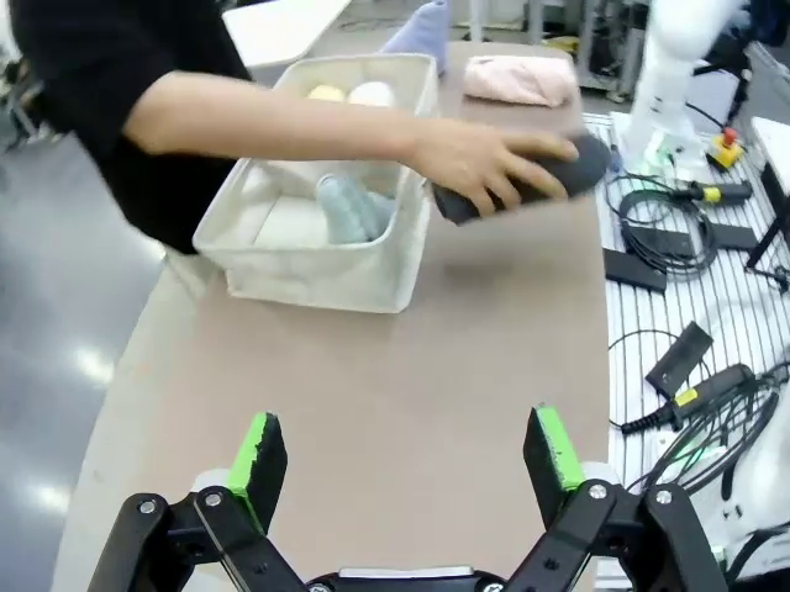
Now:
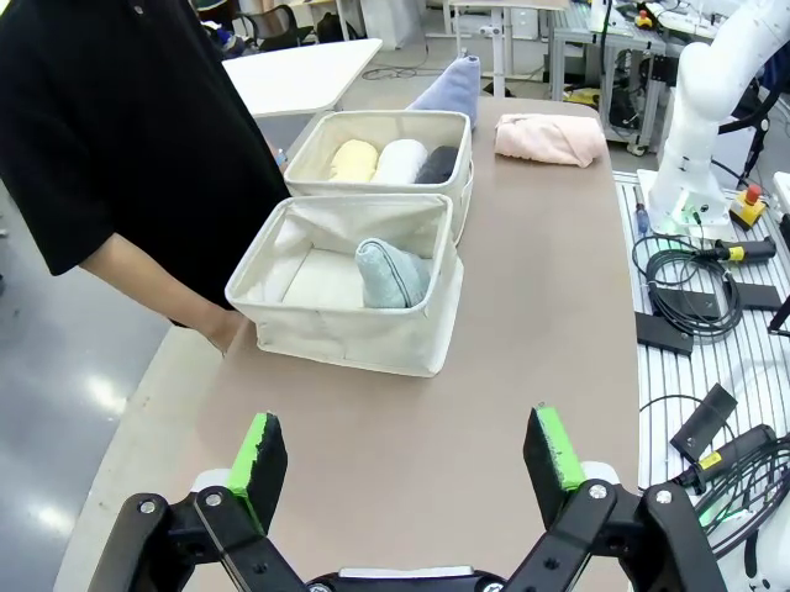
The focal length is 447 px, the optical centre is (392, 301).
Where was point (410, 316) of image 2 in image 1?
[372, 250]
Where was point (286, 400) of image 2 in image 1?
[258, 342]
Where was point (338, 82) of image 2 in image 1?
[308, 34]
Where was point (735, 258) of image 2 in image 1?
[710, 199]
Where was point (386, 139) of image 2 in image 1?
[354, 83]
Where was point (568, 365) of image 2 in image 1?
[535, 298]
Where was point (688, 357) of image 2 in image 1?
[661, 293]
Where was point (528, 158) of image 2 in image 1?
[496, 99]
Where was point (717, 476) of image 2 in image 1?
[694, 413]
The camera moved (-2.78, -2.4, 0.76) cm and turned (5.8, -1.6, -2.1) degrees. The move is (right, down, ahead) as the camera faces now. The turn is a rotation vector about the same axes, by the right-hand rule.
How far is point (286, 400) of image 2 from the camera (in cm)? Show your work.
Match in image 1: (258, 342)
Lens distortion: small
Corrected for the turn = (258, 342) rotated by (-5.8, 1.6, 2.1) degrees = (267, 383)
Disparity in x = 267 - 286 = -19 px
Pixels from centre = 267 - 392 = -125 px
Depth = (focal length * move right - pixels from centre * move ahead) / disparity = (447 * (-2.78) - (-125) * 0.76) / (-19) = (-1242.66 - (-95)) / (-19) = -1147.66 / (-19) = 60.4 cm
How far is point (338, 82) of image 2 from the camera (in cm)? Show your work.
Match in image 1: (308, 34)
Lens distortion: too large to triangulate
Estimated depth ~ 127.3 cm
